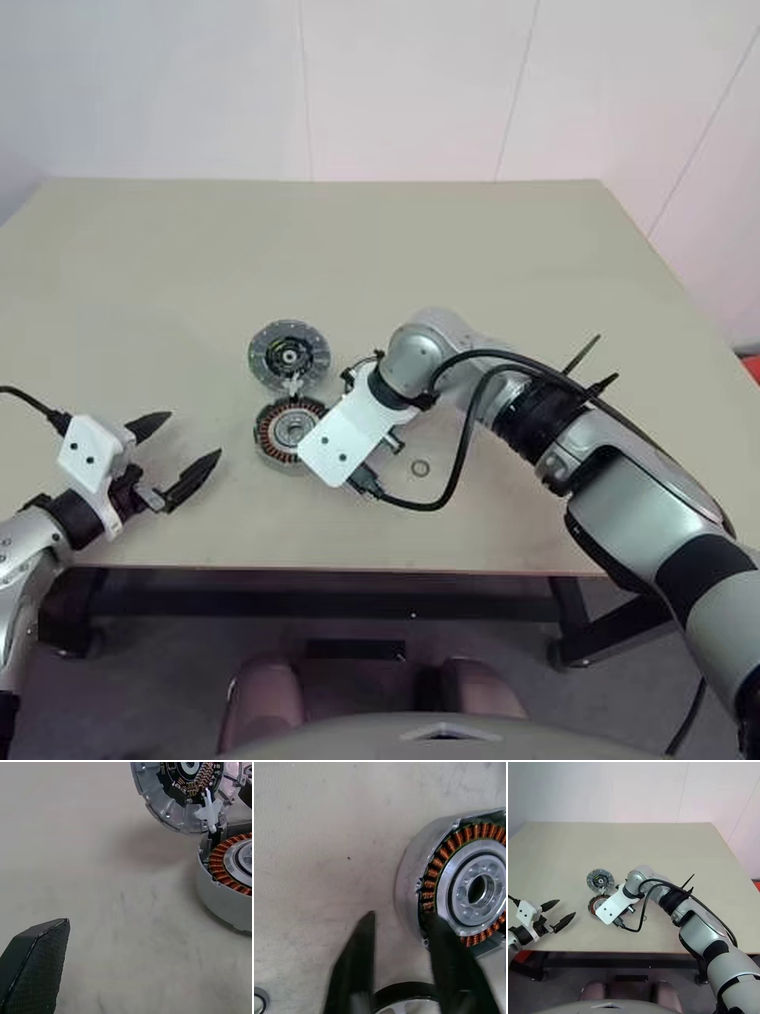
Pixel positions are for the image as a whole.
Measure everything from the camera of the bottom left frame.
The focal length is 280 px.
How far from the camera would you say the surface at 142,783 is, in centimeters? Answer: around 16.1 centimeters
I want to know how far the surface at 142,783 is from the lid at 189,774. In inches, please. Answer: around 1.4 inches
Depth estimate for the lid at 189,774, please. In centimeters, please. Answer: around 17.7 centimeters
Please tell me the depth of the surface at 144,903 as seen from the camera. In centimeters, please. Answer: around 18.2 centimeters
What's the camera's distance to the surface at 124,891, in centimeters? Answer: around 19.3 centimeters
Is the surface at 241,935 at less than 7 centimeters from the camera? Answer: no
